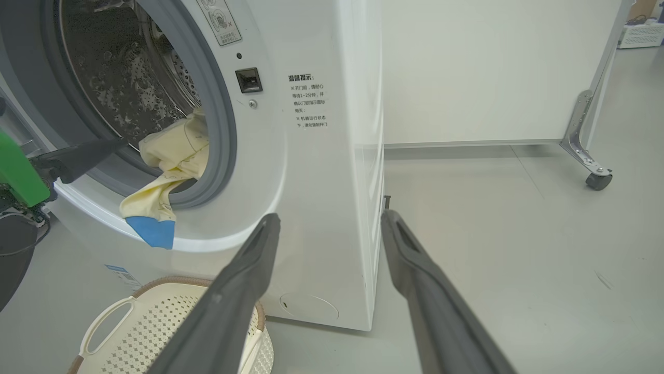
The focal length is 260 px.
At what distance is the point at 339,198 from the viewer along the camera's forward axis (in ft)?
0.924

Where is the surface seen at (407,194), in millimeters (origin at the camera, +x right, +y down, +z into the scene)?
(232, 32, 792)

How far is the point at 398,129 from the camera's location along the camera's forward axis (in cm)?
81.7

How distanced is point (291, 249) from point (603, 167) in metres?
0.886

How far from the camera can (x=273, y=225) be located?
3.75 inches

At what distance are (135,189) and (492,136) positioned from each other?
91.4cm

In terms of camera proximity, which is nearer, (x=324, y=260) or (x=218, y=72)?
(x=218, y=72)

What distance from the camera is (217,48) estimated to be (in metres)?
0.232

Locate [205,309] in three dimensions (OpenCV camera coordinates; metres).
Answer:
(-0.032, 0.031, 0.063)

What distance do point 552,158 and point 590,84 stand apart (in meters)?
0.242

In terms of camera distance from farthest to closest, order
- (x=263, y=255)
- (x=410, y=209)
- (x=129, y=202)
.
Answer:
(x=410, y=209) → (x=129, y=202) → (x=263, y=255)

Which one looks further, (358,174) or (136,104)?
(136,104)

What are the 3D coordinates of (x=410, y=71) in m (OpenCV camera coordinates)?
(0.217, -0.314, 0.714)

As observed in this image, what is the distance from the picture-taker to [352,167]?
0.836 feet

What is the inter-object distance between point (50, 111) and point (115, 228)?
0.203 metres

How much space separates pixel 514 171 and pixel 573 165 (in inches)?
7.25

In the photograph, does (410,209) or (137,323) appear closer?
(137,323)

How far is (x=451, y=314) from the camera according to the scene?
6.2 cm

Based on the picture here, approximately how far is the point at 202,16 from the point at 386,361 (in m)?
0.555

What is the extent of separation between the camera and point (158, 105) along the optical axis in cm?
57.3

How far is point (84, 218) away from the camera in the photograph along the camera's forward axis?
436mm

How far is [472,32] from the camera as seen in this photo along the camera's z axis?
2.096 ft

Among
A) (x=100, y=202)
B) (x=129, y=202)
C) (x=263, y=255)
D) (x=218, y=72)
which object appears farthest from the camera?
(x=100, y=202)
